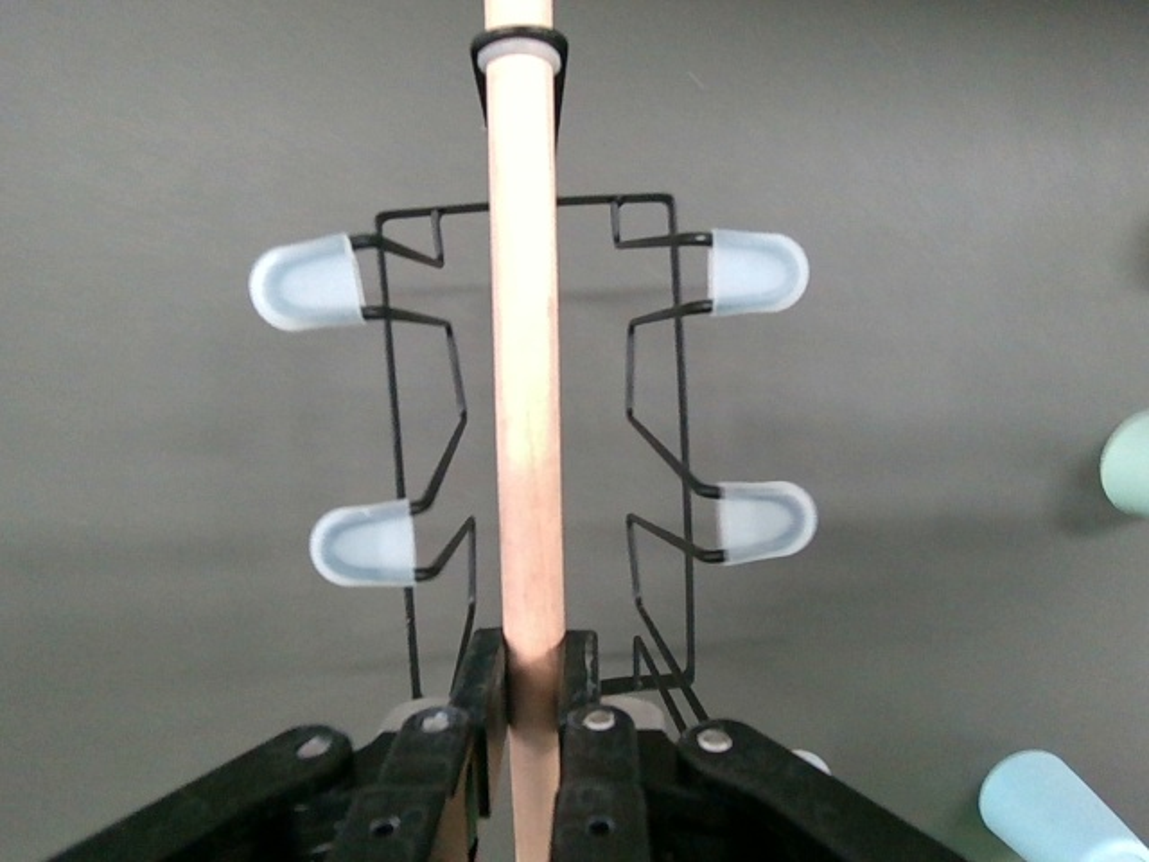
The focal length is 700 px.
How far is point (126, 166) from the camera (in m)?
0.416
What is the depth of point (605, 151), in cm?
44.0
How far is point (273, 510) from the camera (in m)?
0.454
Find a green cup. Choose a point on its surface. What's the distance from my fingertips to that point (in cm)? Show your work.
Where the fingertips would meet: pixel (536, 701), depth ≈ 16.4 cm
Green cup: pixel (1115, 483), depth ≈ 49.7 cm
Ahead = object depth − fingertip depth = 49.7 − 16.4 = 33.3 cm
Right of the fingertips ≈ 39.7 cm
Down from the fingertips ≈ -3.0 cm
Total distance = √(ahead² + right² + down²) = √(33.3² + 39.7² + (-3.0)²) = 51.9 cm
